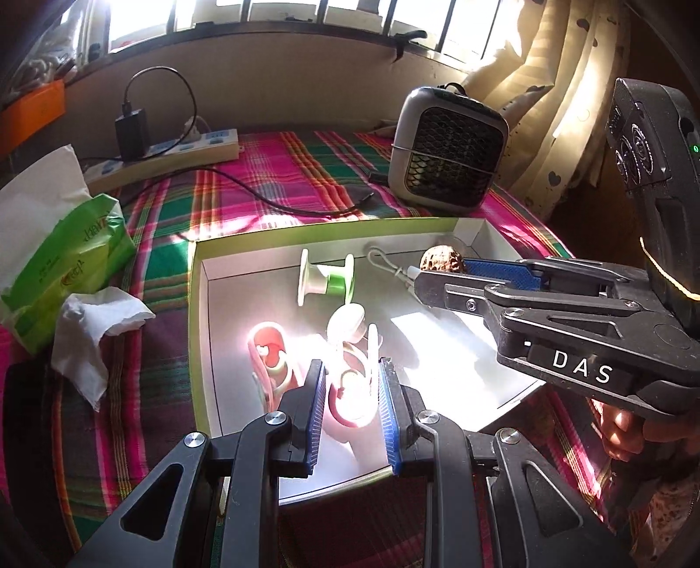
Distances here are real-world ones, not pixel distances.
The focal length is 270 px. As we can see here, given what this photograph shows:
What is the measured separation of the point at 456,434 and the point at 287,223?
0.650 ft

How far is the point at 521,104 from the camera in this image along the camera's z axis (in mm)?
359

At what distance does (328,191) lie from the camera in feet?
0.876

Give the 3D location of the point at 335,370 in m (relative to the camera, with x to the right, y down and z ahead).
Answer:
(-0.007, 0.035, 0.124)

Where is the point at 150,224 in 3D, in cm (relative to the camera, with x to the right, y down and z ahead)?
(-18.9, -6.9, 19.8)

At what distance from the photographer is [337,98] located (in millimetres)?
428

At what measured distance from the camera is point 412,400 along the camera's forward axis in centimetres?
8.8

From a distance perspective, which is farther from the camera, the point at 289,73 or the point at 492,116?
the point at 289,73

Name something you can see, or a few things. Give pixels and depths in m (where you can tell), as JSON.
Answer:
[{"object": "white cord", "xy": [385, 259]}, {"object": "crumpled tissue", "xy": [96, 336]}, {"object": "black charger", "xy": [132, 135]}, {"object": "grey fan heater", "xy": [450, 148], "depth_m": 0.224}, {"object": "green tissue pack", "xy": [65, 271]}]

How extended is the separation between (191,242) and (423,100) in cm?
24.0

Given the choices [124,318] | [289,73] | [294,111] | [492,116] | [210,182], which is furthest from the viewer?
[294,111]

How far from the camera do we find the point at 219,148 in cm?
27.5

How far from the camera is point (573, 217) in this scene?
2.291 feet

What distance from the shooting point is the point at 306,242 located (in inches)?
6.91

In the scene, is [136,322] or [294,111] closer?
[136,322]

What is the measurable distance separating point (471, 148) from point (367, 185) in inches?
5.02

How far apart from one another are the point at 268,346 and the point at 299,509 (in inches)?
3.31

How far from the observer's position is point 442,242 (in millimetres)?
218
